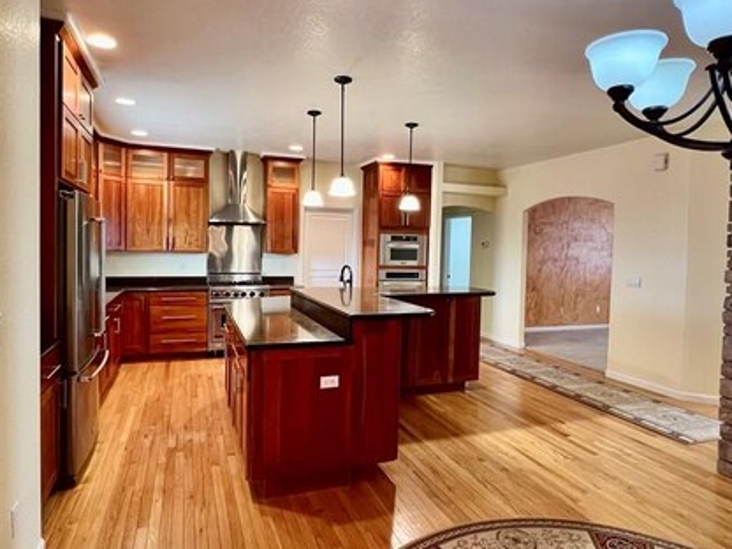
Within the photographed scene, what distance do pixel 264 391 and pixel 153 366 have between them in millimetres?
3183

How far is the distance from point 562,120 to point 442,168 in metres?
2.28

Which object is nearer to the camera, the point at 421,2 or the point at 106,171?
the point at 421,2

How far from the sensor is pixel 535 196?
641 cm

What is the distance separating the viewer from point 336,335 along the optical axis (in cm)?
293

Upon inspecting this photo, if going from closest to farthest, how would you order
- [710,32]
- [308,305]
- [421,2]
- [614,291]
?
1. [710,32]
2. [421,2]
3. [308,305]
4. [614,291]

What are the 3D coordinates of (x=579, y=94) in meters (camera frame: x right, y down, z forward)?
(1.67, -1.43, 3.63)

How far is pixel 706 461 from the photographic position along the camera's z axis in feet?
11.1

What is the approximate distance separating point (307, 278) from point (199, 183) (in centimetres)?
199

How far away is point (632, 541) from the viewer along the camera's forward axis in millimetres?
2410

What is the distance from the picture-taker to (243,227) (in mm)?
6130

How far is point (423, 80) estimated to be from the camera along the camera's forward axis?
3.36 meters

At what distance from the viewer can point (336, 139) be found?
5.29 meters

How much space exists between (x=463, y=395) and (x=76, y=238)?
3.69 m

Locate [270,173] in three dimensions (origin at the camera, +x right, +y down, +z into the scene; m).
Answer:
(-1.34, -1.40, 6.12)

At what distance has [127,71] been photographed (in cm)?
315

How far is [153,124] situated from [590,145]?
4886 millimetres

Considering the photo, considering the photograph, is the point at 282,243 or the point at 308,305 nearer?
the point at 308,305

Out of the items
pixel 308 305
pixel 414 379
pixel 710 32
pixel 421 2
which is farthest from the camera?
pixel 414 379

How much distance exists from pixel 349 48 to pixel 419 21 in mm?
520

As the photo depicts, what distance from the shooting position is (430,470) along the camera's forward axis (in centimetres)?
308

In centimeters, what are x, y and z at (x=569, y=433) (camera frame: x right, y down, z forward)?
(161, 127, 376)
